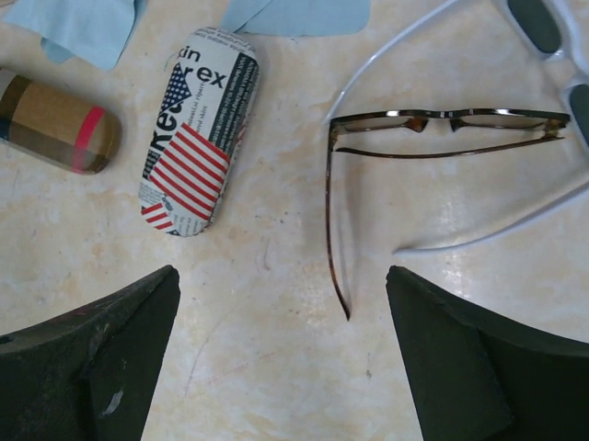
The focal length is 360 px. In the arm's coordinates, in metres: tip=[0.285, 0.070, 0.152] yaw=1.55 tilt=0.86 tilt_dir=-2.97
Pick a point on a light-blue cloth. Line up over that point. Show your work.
Light-blue cloth: at (272, 17)
Going straight down, the gripper lands at: (326, 243)
Error right in the image ≈ -0.042 m
Error up in the image ≈ 0.176 m
Image right, in the arm's axes = (cos(yaw), sin(yaw)) = (cos(1.55), sin(1.55)) = (0.021, 1.000)
Image up, in the arm's axes = (-sin(yaw), cos(yaw)) = (-1.000, 0.021)
Move = error right · image right + error up · image up = -0.042 · (0.021, 1.000) + 0.176 · (-1.000, 0.021) = (-0.177, -0.038) m
Goal = tip + move = (0.285, 0.070) + (-0.177, -0.038) = (0.108, 0.032) m
Length of the move = √((-0.177)² + (-0.038)²) = 0.181 m
Lined up before the move (within 0.02 m)? 0.181 ≥ 0.02, so no
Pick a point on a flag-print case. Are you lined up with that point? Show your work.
Flag-print case: at (201, 121)
Going straight down, the gripper lands at: (326, 243)
Error right in the image ≈ -0.088 m
Error up in the image ≈ 0.090 m
Image right, in the arm's axes = (cos(yaw), sin(yaw)) = (cos(1.55), sin(1.55)) = (0.021, 1.000)
Image up, in the arm's axes = (-sin(yaw), cos(yaw)) = (-1.000, 0.021)
Move = error right · image right + error up · image up = -0.088 · (0.021, 1.000) + 0.090 · (-1.000, 0.021) = (-0.092, -0.086) m
Goal = tip + move = (0.285, 0.070) + (-0.092, -0.086) = (0.193, -0.016) m
Length of the move = √((-0.092)² + (-0.086)²) = 0.126 m
Lined up (within 0.02 m)? 0.126 ≥ 0.02, so no
